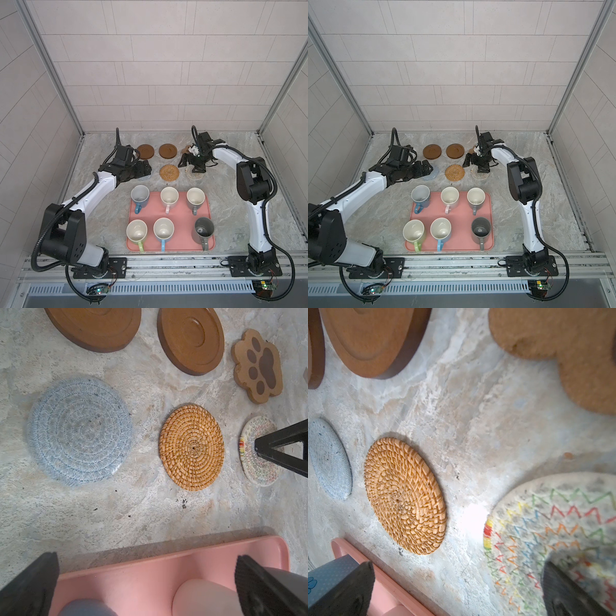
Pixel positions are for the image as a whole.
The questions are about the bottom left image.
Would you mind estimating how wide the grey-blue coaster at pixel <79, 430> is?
Looks like 105 millimetres.
